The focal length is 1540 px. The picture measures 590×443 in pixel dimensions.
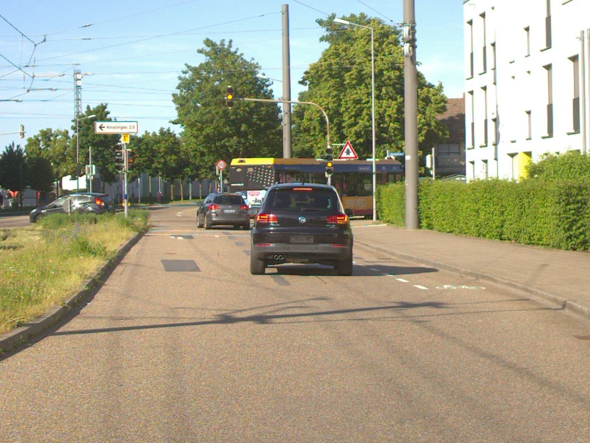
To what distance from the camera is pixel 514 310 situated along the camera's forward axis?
19.9 meters

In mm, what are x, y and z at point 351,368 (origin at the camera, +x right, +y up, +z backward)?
(482, -1247, -13198)

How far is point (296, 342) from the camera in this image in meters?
15.3

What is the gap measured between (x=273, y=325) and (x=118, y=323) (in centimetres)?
172

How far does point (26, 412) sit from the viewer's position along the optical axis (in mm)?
10358

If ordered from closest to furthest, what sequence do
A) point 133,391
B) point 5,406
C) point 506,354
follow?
point 5,406
point 133,391
point 506,354

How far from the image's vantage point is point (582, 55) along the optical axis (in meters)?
47.3

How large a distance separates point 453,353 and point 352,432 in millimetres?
4893

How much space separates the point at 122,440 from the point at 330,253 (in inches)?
692

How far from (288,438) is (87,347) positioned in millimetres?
5240

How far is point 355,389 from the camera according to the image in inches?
465

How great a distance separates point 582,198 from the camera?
33509mm

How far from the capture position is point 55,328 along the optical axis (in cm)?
1597

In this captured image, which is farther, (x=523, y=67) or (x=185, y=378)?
(x=523, y=67)

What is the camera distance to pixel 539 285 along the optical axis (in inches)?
926

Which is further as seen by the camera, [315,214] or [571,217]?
[571,217]

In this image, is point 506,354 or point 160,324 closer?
point 506,354

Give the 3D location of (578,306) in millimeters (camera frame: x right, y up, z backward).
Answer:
(3723, -1112, -20307)

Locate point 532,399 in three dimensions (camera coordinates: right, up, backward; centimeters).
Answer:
(176, -131, -1151)

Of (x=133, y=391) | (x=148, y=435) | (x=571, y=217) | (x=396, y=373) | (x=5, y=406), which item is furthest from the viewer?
(x=571, y=217)

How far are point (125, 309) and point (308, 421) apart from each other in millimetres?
9183

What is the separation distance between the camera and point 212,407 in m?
10.7

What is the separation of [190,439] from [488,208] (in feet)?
114
